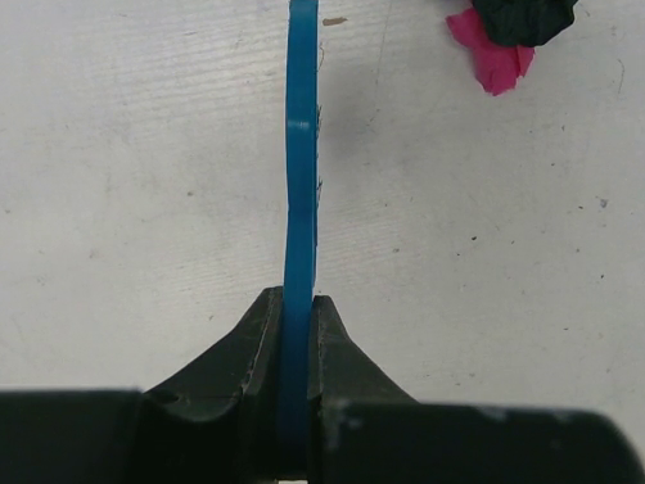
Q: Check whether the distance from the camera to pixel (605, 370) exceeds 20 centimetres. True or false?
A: True
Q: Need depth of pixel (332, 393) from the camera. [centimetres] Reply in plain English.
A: From the viewpoint of this photo, pixel (332, 393) is 7.9 centimetres away.
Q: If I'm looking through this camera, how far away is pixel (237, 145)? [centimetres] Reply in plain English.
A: From the lens, pixel (237, 145) is about 28.5 centimetres away.
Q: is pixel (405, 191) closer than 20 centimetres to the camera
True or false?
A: False
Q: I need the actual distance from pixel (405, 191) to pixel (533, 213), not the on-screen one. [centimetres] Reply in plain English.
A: A string stretched from pixel (405, 191) to pixel (533, 213) would measure 7.7 centimetres.
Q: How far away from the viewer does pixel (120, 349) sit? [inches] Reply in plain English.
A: The camera sees pixel (120, 349) at a depth of 12.8 inches.
